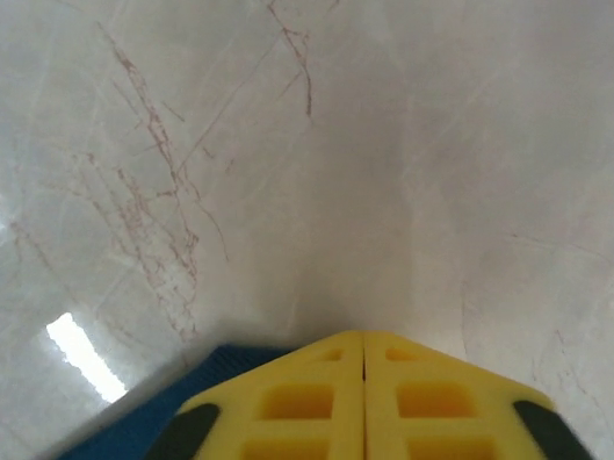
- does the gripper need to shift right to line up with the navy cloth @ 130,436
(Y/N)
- N
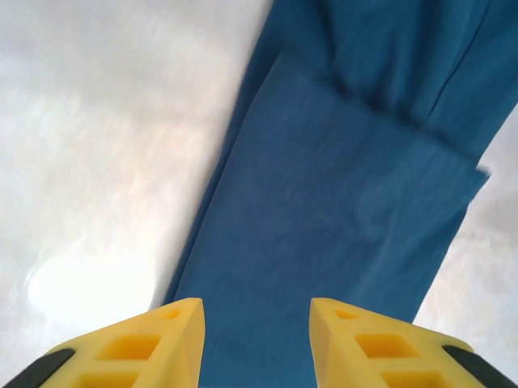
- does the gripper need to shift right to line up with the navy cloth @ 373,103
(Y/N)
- Y
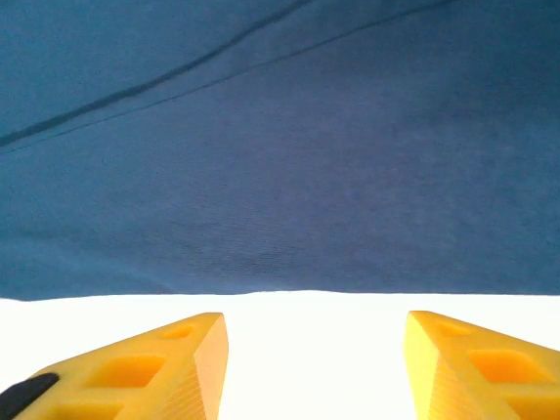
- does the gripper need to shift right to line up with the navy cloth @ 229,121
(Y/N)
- N
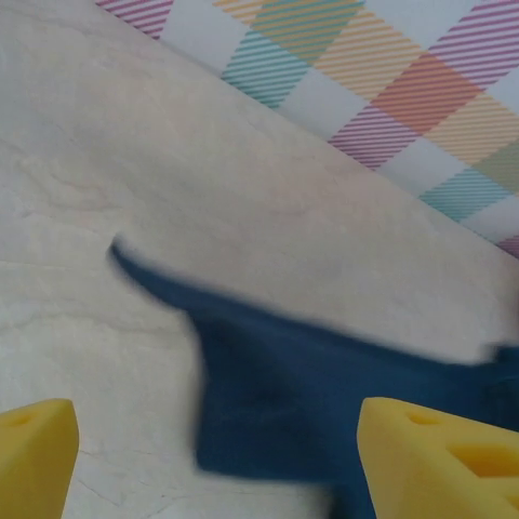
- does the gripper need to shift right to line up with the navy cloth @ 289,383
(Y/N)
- Y
